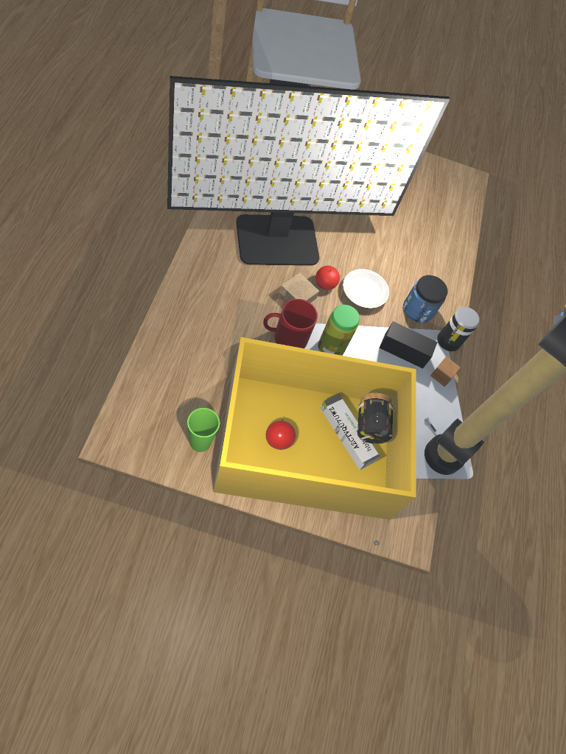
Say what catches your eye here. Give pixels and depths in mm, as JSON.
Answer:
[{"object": "jar", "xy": [339, 330], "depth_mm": 1461}]

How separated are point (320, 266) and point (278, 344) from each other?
42.8cm

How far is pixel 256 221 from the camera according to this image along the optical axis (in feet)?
5.68

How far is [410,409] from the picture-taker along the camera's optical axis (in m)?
1.35

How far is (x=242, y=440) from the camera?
4.679 ft

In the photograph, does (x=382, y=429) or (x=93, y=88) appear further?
(x=93, y=88)

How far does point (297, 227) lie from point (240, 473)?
2.645ft

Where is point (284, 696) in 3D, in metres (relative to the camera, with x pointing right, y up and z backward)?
(0.003, -0.945, -1.841)

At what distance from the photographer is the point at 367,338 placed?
63.96 inches

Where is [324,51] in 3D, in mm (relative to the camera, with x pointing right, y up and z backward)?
(171, 1338, -2559)

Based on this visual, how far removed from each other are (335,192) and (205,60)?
1.96m

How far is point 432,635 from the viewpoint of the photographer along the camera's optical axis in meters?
2.00

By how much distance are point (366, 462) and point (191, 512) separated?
2.751ft

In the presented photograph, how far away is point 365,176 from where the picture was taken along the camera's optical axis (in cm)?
153.9

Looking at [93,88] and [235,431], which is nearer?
[235,431]

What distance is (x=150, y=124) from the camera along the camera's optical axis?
2831 millimetres

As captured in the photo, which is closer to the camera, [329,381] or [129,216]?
[329,381]

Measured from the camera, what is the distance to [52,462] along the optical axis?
6.697 ft
